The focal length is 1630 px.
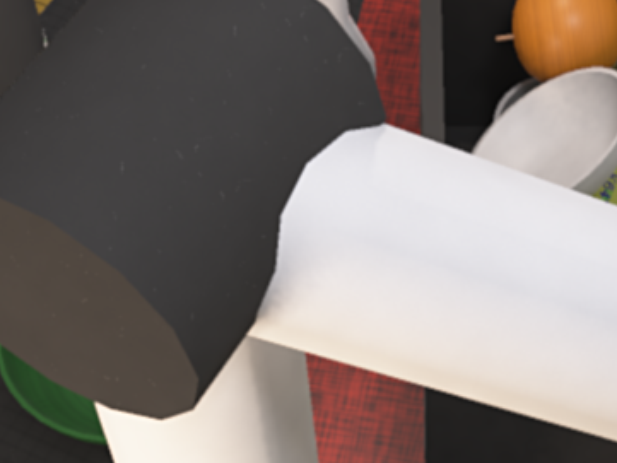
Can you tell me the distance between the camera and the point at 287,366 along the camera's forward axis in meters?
0.51

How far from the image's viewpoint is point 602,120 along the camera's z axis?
913mm

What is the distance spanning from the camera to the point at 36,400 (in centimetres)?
96.8

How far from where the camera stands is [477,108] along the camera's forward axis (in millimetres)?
1086

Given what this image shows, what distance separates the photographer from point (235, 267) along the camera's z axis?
425 mm

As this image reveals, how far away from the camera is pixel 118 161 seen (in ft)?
1.35

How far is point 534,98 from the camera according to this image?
3.077 feet

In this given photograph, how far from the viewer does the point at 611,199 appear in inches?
35.50
